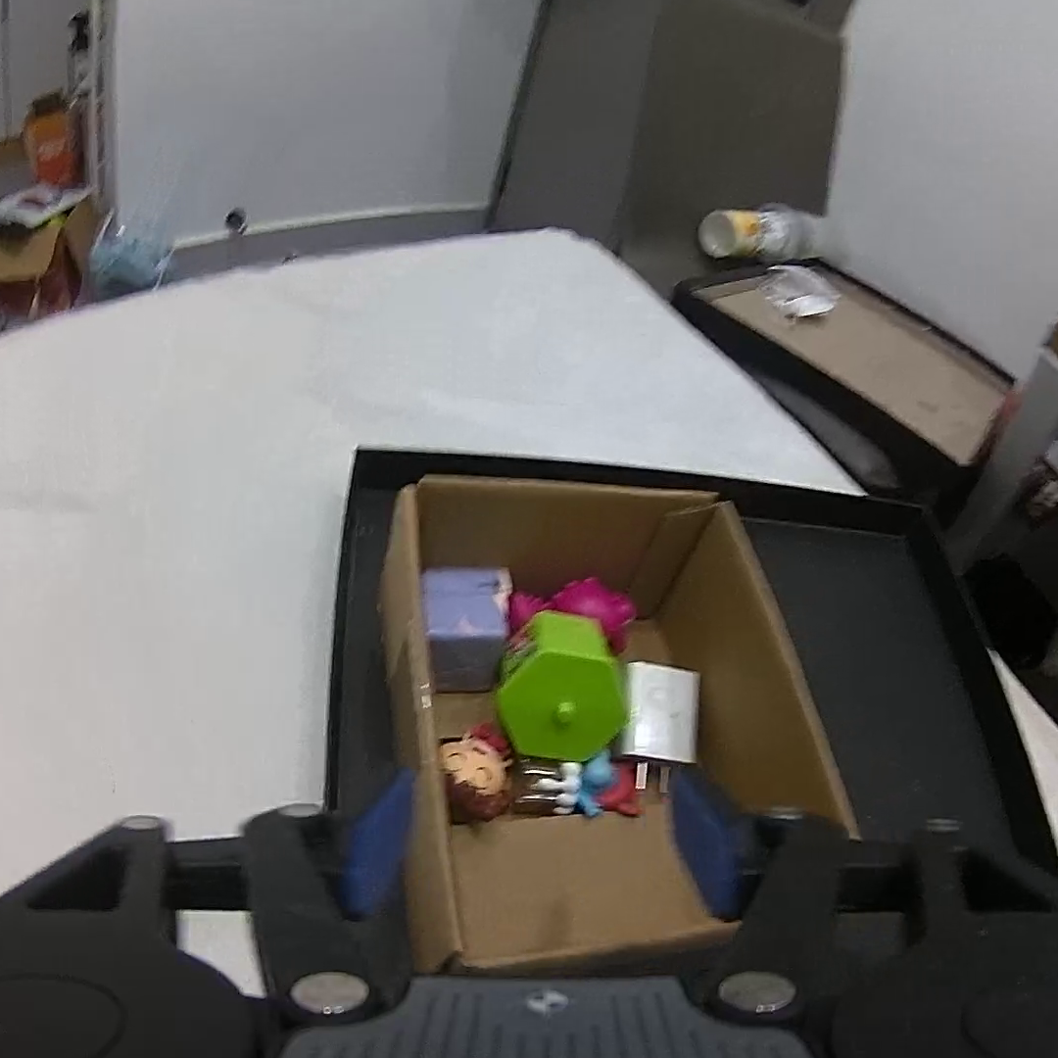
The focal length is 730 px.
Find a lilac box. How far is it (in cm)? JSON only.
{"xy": [460, 627], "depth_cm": 30.0}
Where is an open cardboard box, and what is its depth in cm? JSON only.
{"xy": [758, 627], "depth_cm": 29.1}
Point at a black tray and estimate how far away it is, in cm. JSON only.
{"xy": [875, 598], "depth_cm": 44.2}
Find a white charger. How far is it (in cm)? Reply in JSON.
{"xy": [662, 717], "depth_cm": 32.0}
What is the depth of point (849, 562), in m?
0.46
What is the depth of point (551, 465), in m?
0.41
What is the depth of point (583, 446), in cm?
47.3
